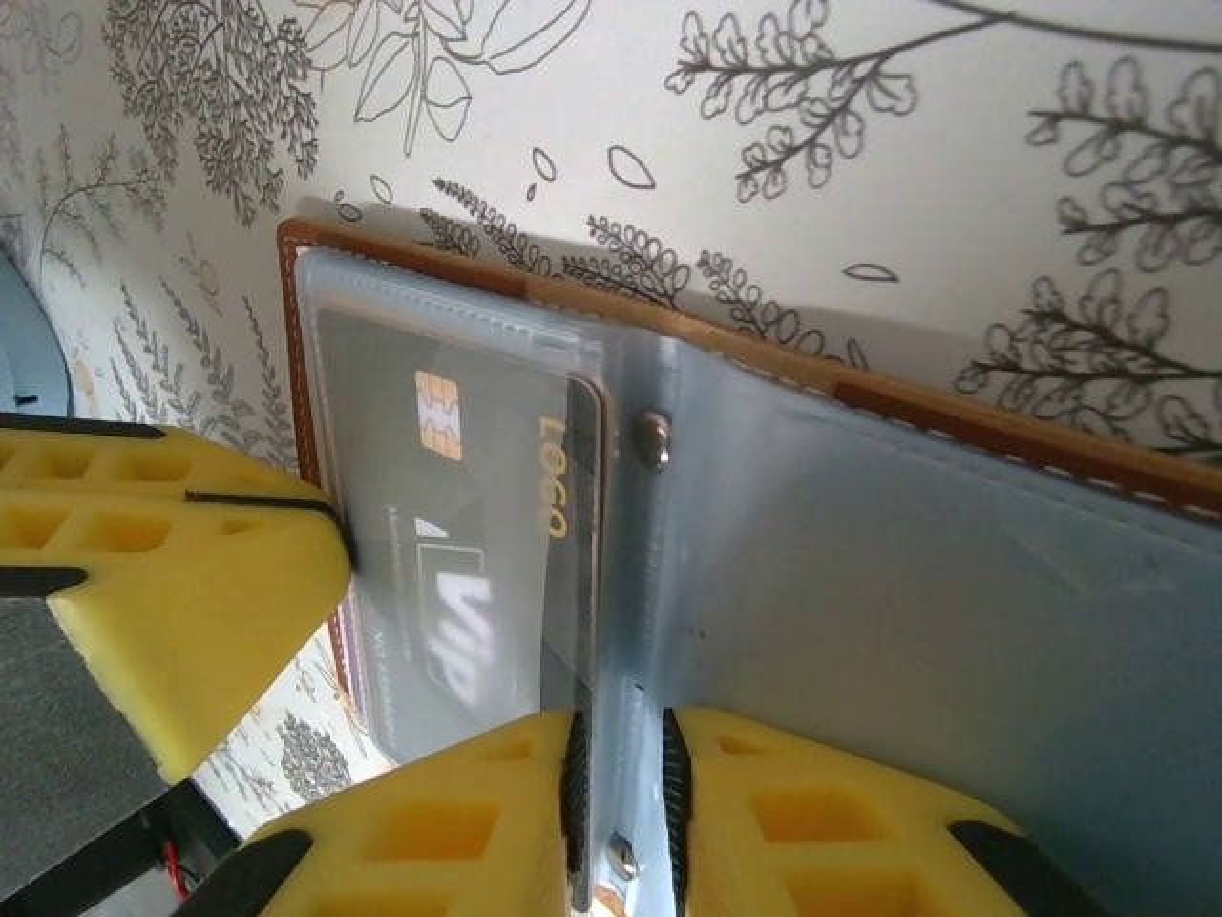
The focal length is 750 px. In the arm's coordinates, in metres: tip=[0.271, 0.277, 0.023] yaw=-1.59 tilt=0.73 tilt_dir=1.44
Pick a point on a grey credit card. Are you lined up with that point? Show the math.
Grey credit card: pixel (464, 449)
Where the gripper would land if lowered vertically: (639, 730)
Offset right in the image ≈ -0.027 m
Offset up in the image ≈ 0.033 m
Image right, in the arm's axes = (cos(yaw), sin(yaw)) = (cos(-1.59), sin(-1.59)) = (-0.019, -1.000)
Image up, in the arm's axes = (-sin(yaw), cos(yaw)) = (1.000, -0.019)
Move = offset right * image right + offset up * image up = -0.027 * (-0.019, -1.000) + 0.033 * (1.000, -0.019) = (0.034, 0.026) m
Goal = tip + move = (0.271, 0.277) + (0.034, 0.026) = (0.305, 0.303) m
Length of the move = sqrt(0.034^2 + 0.026^2) = 0.043 m
Lined up (within 0.02 m)? 0.043 >= 0.02, so no
